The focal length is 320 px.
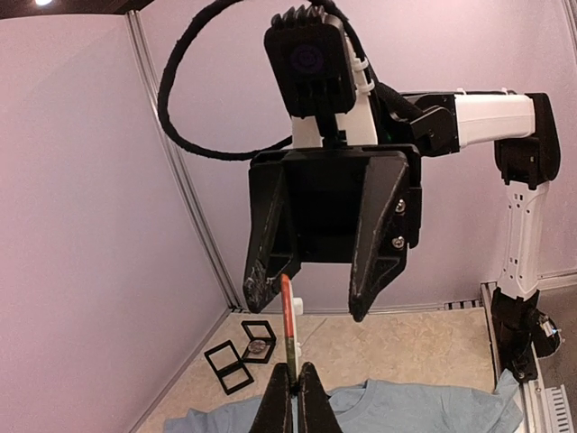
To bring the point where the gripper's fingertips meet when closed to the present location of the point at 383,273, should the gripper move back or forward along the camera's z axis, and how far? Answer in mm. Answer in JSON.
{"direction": "forward", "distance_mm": 59}

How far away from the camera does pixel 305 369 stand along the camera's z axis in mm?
86

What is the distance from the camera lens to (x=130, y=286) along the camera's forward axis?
0.66 metres

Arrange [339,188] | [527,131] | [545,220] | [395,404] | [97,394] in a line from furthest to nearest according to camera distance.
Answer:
[545,220] > [97,394] > [395,404] > [527,131] > [339,188]

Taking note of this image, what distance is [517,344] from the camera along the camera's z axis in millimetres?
449

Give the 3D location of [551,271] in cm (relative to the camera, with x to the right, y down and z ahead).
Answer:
(65.2, 13.7, 59.7)

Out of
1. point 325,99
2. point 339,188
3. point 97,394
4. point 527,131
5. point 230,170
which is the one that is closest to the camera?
point 325,99

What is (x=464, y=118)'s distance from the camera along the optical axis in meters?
0.26

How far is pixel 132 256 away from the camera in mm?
684

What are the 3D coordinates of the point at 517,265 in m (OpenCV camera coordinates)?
(0.352, 0.075, 0.402)

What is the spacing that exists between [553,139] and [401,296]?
0.57 m

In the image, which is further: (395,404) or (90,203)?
(90,203)

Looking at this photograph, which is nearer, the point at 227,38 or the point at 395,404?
the point at 395,404

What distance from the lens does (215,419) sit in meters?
0.55

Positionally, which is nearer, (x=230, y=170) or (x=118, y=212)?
(x=118, y=212)

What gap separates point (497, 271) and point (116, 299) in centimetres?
90.0

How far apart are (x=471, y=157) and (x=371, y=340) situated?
45.2 cm

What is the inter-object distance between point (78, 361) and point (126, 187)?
41.3cm

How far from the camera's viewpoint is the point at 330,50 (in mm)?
125

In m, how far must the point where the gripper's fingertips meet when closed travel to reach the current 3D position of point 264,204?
0.08

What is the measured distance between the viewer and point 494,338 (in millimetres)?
521

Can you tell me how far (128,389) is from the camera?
0.59 meters

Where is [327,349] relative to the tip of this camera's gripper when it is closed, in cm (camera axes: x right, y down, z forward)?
(8.5, 24.7, 57.8)

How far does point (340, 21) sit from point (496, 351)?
25.03 inches

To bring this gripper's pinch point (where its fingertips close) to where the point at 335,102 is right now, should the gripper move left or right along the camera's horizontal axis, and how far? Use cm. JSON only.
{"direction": "right", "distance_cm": 2.1}

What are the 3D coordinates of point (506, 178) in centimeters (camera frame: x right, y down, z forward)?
(32.0, -5.7, 39.3)

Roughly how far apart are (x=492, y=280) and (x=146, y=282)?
0.86 m
